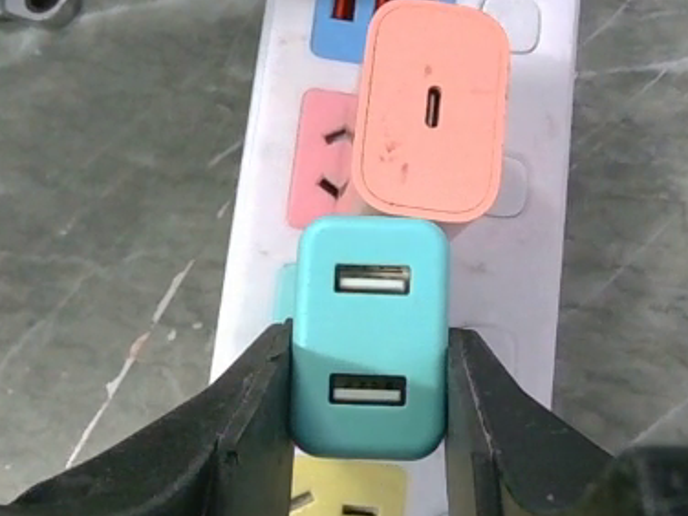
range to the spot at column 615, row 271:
0.229 m
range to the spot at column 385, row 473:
0.173 m
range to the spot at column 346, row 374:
0.129 m
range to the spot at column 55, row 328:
0.275 m
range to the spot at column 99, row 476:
0.081 m
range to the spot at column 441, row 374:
0.128 m
